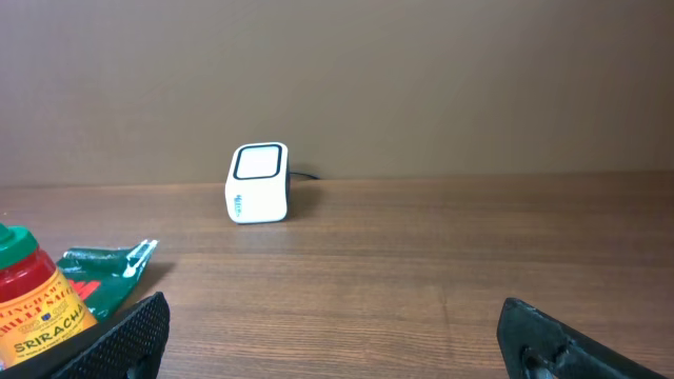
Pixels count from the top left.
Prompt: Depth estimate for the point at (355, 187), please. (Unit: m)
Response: around 0.605 m

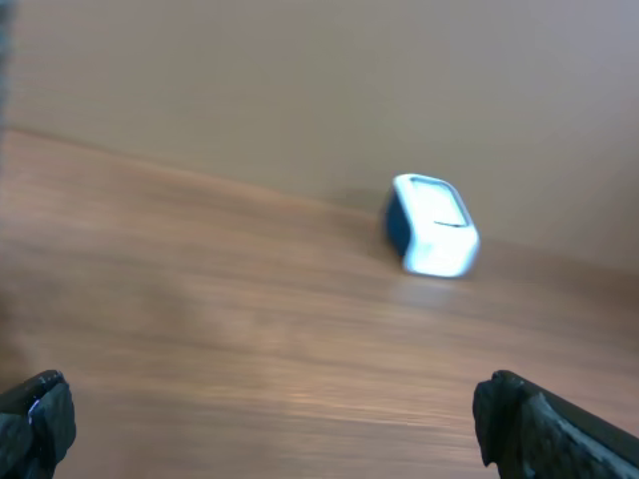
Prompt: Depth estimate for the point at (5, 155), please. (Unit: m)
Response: around 0.469 m

